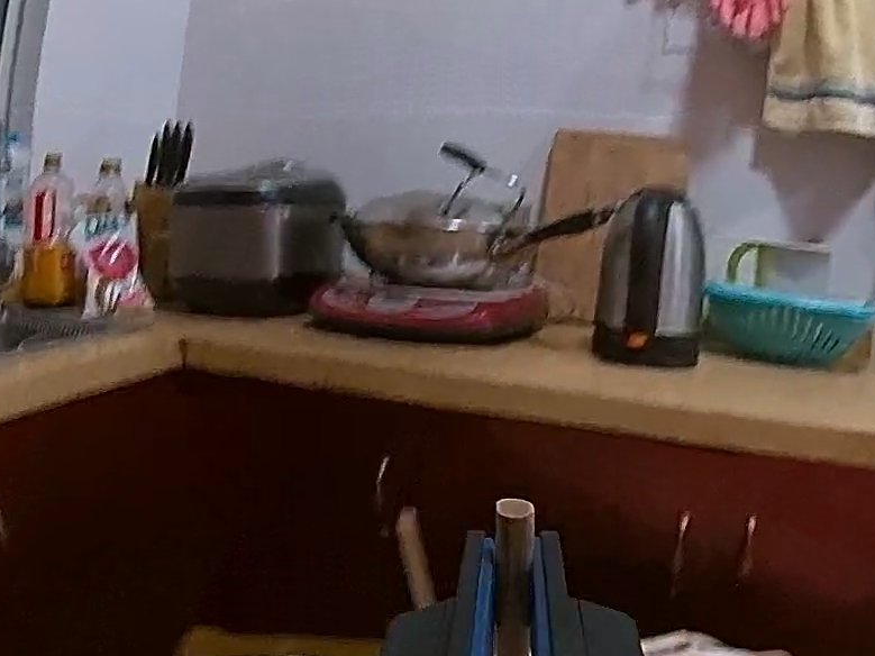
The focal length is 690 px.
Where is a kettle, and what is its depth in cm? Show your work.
Pixel: (653, 264)
Opposite edges: (599, 271), (705, 280)
Size in pixels = sqrt((705 - 599)^2 + (280 - 271)^2) = 106 px
Real size ≈ 14.1 cm
Distance from the camera = focal length * real size / size in pixels = 690 * 14.1 / 106 = 91.8 cm
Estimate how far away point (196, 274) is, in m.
0.998
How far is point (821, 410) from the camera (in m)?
0.742
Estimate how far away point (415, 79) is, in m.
1.315
